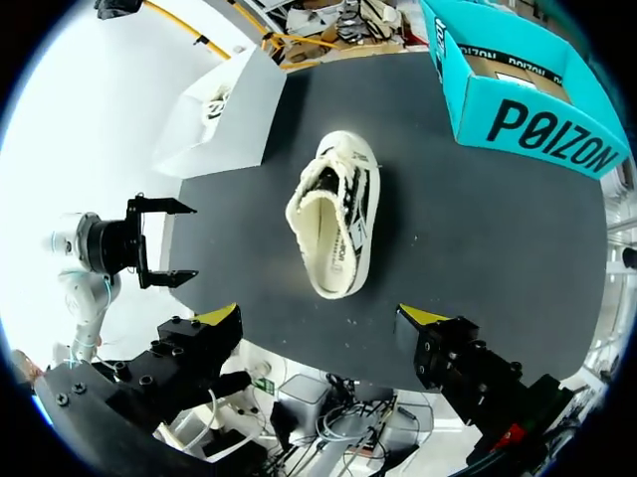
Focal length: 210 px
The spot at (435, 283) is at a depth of 0.264 m.
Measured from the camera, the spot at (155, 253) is 0.914 m away.
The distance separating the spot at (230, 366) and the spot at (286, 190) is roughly 1.694 m.
